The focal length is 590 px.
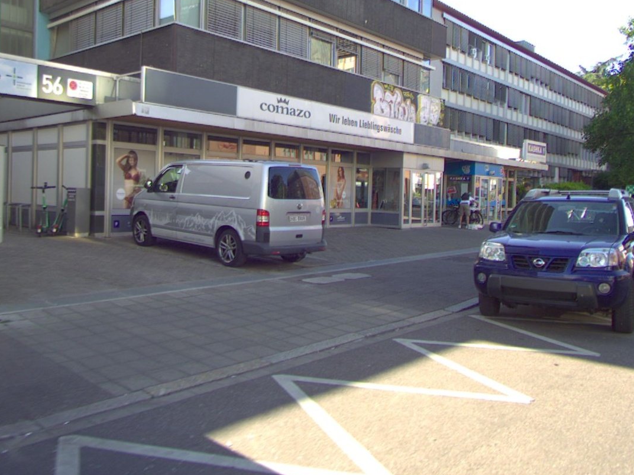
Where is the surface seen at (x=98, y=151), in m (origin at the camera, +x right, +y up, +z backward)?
(-5.17, 1.95, -13.29)

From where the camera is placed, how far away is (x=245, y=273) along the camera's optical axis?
32.4 feet

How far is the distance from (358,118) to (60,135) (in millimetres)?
9464

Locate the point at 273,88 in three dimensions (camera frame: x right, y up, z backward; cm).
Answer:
(-126, 417, -1686)

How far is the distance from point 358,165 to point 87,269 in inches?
554

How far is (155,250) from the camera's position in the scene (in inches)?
461

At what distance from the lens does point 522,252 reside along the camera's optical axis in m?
7.65

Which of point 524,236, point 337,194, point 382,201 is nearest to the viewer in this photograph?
point 524,236

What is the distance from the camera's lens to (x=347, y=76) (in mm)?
19805

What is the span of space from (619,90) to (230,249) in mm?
36791

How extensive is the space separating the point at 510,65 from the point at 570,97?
1851cm

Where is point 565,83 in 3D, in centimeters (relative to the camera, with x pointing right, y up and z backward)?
(2784, 1694, -7005)

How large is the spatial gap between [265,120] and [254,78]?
145 centimetres

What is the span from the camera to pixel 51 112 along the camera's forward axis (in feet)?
47.8

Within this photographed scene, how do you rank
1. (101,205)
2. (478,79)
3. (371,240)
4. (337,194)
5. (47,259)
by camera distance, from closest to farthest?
(47,259), (101,205), (371,240), (337,194), (478,79)

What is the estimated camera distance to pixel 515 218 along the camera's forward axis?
8850mm

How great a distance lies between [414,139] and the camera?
73.1ft

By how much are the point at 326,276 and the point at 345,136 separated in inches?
357

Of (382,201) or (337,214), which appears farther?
(382,201)

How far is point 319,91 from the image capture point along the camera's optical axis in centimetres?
1866

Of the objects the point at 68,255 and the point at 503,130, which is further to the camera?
the point at 503,130

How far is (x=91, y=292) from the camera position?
753cm

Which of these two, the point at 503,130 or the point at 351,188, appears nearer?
the point at 351,188
